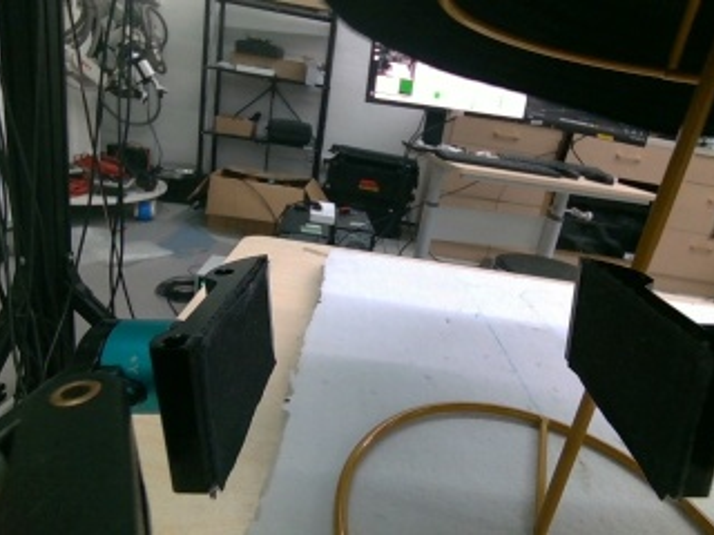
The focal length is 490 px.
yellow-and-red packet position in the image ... not in view
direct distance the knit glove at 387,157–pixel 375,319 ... not in the image
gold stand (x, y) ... 657,224
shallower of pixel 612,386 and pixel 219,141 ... pixel 612,386
